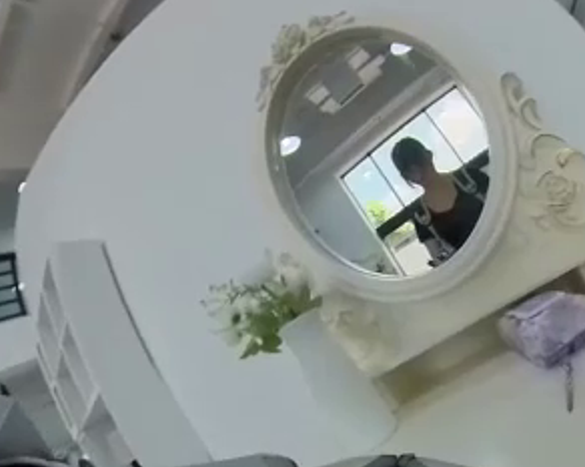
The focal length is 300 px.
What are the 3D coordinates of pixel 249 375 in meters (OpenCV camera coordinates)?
(-0.147, 0.413, 0.865)

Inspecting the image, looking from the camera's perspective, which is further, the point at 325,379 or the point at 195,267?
the point at 195,267

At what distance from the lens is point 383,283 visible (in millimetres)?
581

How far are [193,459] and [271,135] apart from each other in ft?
3.87

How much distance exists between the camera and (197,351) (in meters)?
1.02

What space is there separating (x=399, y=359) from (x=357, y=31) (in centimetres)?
68.5

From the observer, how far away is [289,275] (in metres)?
0.52

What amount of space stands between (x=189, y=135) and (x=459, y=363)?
0.99m

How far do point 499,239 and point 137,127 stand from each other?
4.317 ft

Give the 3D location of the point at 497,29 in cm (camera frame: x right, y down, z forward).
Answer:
(35.0, -42.2, 46.1)

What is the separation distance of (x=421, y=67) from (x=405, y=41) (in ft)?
0.22

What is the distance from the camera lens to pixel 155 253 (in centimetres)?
114.2

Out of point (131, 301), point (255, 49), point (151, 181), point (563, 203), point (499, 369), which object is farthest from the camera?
point (131, 301)

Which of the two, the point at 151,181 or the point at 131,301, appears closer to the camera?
the point at 151,181

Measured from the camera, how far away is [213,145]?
3.005 feet

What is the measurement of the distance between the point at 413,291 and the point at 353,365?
0.20 m

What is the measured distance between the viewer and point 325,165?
27.90 inches

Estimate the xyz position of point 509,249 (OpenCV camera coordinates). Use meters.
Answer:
(0.372, 0.013, 0.437)

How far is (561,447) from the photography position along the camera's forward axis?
0.13 metres

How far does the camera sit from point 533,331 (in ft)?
0.86

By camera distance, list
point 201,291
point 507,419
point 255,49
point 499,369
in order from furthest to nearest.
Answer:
point 201,291 > point 255,49 > point 499,369 > point 507,419

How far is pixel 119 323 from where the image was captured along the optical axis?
4.085 feet

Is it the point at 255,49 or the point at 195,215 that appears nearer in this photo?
the point at 255,49
